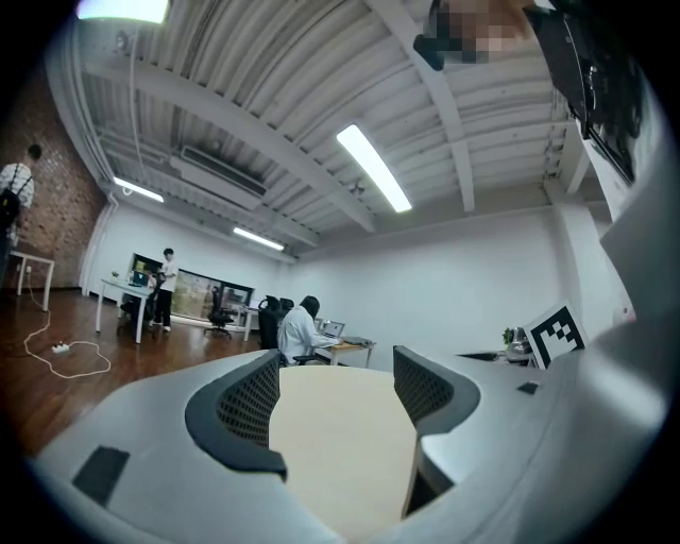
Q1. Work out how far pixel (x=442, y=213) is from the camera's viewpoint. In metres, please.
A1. 2.306m

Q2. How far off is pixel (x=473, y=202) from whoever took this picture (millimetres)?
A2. 1802mm

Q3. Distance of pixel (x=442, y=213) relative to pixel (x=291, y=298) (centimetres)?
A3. 438.0cm

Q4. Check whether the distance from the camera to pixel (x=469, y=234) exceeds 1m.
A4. Yep

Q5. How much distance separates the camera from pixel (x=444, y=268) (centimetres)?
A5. 220.5cm

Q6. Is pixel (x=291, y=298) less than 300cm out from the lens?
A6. Nope

